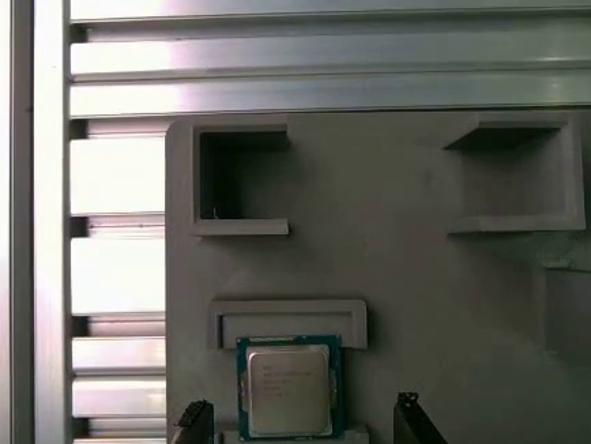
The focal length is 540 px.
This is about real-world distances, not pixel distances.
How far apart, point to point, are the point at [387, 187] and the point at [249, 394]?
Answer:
about 93 mm
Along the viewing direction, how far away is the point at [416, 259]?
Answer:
about 209 mm
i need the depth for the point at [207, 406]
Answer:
about 145 mm
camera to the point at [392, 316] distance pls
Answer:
about 209 mm
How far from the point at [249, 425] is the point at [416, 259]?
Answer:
about 87 mm
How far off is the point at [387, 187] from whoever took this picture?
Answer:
about 210 mm
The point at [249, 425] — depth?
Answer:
about 194 mm
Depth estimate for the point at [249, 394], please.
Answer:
about 194 mm
